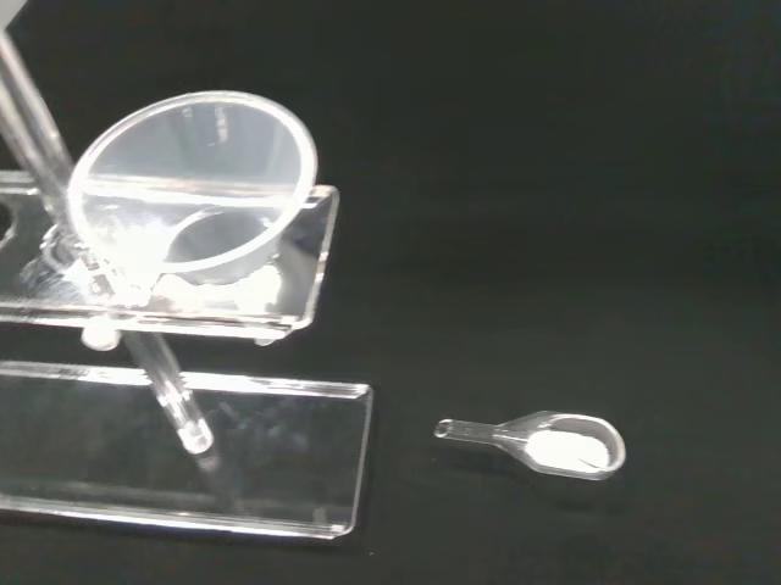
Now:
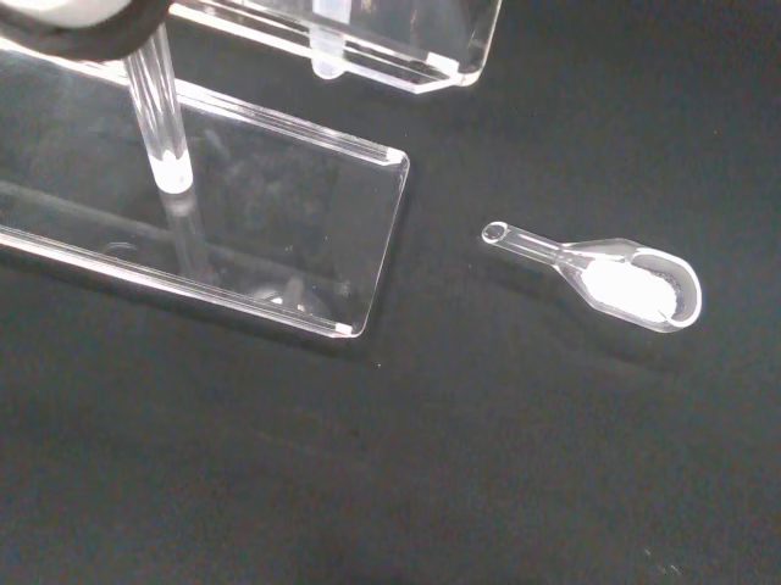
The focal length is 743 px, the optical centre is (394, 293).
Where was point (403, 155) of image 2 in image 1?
[367, 387]
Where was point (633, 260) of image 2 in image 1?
[556, 425]
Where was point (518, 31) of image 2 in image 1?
[440, 280]
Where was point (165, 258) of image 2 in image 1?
[197, 503]
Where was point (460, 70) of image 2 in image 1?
[297, 320]
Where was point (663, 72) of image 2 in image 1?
[558, 282]
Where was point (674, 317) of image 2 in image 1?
[604, 464]
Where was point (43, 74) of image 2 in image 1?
[103, 391]
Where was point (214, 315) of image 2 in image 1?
[236, 539]
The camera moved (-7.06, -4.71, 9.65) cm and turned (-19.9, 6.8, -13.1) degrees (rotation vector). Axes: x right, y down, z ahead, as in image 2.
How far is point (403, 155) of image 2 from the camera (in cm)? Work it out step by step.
In image 1: (367, 387)
Lens distortion: small
Without the rotation = (367, 387) rotated by (19.9, -6.8, 13.1) degrees = (285, 108)
Shift in x = 285 − 403 = -118 px
Pixels from centre = 285 − 394 = -109 px
Depth = (focal length × move right − pixels from centre × move ahead) ÷ shift = (743 × (-7.06) − (-109) × 9.65) ÷ (-118) = (-5245.58 − (-1051.85)) ÷ (-118) = -4193.73 ÷ (-118) = 35.5 cm
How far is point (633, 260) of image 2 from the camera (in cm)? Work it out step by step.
In image 1: (556, 425)
Lens distortion: small
Without the rotation = (556, 425) rotated by (19.9, -6.8, 13.1) degrees = (461, 189)
Shift in x = 461 − 633 = -172 px
Pixels from centre = 461 − 394 = 67 px
Depth = (focal length × move right − pixels from centre × move ahead) ÷ shift = (743 × (-7.06) − 67 × 9.65) ÷ (-172) = (-5245.58 − 646.55) ÷ (-172) = -5892.13 ÷ (-172) = 34.3 cm
